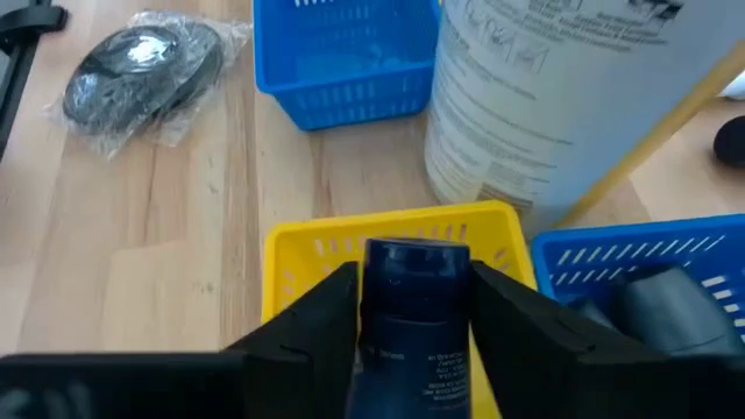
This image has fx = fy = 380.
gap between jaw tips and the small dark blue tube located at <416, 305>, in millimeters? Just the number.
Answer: 21
